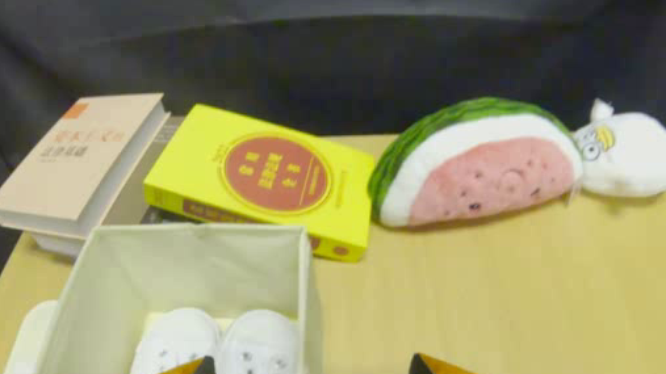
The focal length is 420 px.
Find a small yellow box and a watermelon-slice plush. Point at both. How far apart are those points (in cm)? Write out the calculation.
Small yellow box: at (242, 171), depth ≈ 50.1 cm
Watermelon-slice plush: at (482, 162), depth ≈ 47.3 cm
Offset across the image ≈ 28.4 cm
Depth offset = 50.1 - 47.3 = 2.8 cm
Distance = √(offset across the image² + depth offset²) = √(28.4² + 2.8²) = 28.5 cm
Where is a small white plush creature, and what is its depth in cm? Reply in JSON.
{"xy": [628, 145], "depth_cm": 48.6}
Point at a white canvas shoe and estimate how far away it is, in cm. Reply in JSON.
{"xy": [179, 339], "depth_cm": 35.6}
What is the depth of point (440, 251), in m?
0.501
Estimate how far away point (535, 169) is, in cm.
48.8
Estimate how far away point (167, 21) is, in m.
0.587
